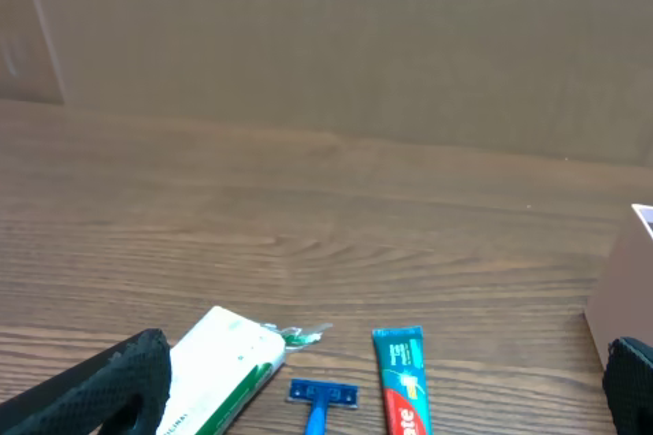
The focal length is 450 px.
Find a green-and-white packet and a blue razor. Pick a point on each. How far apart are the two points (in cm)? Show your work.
Green-and-white packet: pixel (219, 372), depth: about 24.4 cm
Blue razor: pixel (322, 400), depth: about 25.1 cm
Offset in the image plane: about 5.8 cm
Depth offset = 25.1 - 24.4 = 0.7 cm
Straight-line distance = sqrt(offset in the image plane^2 + depth offset^2) = sqrt(5.8^2 + 0.7^2) = 5.8 cm
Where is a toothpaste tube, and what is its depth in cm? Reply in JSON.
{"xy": [401, 386], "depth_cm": 26.4}
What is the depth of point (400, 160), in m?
0.567
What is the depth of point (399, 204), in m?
0.473
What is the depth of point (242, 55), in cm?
55.9
